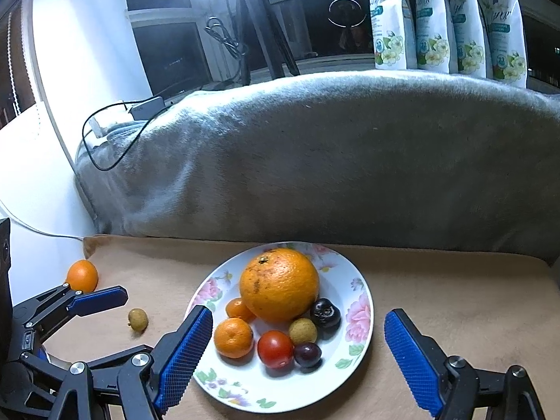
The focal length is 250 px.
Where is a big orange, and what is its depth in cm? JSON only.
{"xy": [279, 284], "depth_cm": 19.7}
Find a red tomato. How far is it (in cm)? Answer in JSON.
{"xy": [276, 348], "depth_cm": 18.2}
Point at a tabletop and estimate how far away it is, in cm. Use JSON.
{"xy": [434, 279], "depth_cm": 21.4}
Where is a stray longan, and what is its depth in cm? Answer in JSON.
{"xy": [138, 320], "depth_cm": 24.4}
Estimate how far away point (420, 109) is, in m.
0.148
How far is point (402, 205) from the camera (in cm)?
21.1
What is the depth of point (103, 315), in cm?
28.3
